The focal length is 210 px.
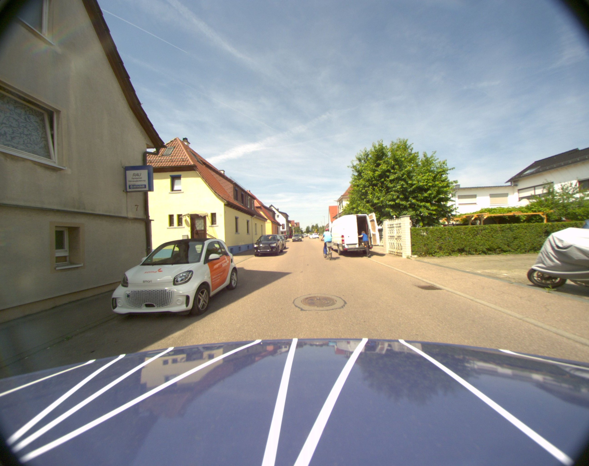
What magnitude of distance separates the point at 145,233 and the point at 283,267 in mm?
5811

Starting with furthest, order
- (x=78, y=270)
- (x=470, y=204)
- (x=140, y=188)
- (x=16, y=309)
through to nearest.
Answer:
(x=470, y=204) > (x=140, y=188) > (x=78, y=270) > (x=16, y=309)

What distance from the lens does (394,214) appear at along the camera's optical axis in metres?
13.3

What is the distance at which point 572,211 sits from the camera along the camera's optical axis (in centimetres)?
1427

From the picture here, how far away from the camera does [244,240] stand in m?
19.0

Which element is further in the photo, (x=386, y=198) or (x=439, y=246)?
(x=386, y=198)

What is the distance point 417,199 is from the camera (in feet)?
45.5

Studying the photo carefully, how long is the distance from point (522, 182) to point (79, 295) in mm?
41088

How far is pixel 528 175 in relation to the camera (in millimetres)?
25120

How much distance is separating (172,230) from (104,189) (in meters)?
9.52

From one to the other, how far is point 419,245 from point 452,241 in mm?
1664

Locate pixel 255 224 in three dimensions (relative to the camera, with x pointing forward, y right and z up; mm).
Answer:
(23610, -4564, 1282)

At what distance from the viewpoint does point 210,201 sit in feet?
47.6

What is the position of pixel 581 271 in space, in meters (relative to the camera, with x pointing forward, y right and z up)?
(4.15, 5.74, -0.73)

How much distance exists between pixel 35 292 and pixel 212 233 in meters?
10.4

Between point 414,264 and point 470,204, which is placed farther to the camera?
point 470,204

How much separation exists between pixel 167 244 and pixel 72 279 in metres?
10.6

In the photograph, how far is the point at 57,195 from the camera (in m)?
4.66

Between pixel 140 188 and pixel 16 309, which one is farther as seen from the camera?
pixel 140 188

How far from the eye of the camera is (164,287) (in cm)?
381

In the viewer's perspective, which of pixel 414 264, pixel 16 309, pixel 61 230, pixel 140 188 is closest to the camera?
pixel 16 309

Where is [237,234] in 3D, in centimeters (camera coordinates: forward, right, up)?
(1706, -483, 11)

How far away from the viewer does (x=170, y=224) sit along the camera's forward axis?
14807mm
